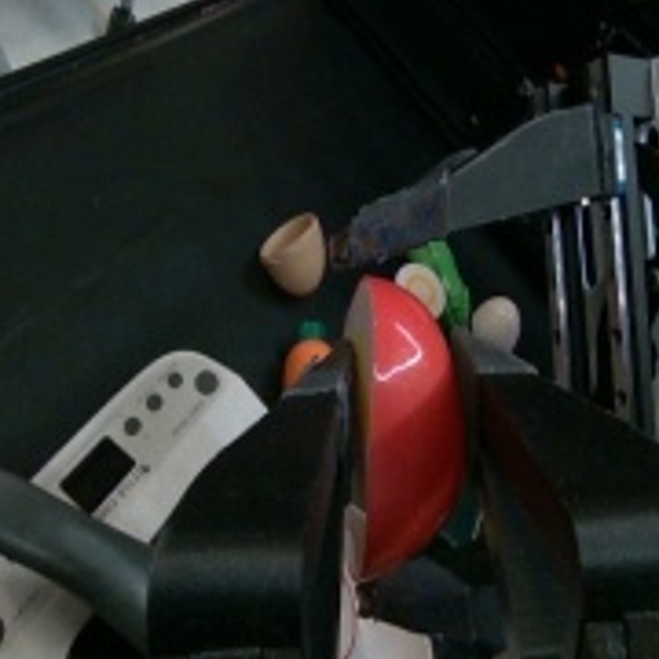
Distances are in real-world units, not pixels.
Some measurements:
spatial distance the spot at pixel [236, 518] to the spot at pixel [540, 653]: 6.0 centimeters.
the spot at pixel [93, 177] depth: 35.6 centimeters.
the spot at pixel [34, 232] camera range: 32.5 centimeters.
est. distance the spot at pixel [5, 583] to the spot at pixel [93, 177]: 18.6 centimeters.
camera-nearest of the spot at pixel [540, 653] and the spot at pixel [5, 583]: The spot at pixel [540, 653].
Euclidean distance the spot at pixel [550, 609] to the spot at pixel [375, 499]: 3.5 centimeters.
greater camera distance (the spot at pixel [236, 518], the spot at pixel [550, 609]): The spot at pixel [550, 609].
lens-to-spot at pixel [375, 499] distance: 10.9 centimeters.
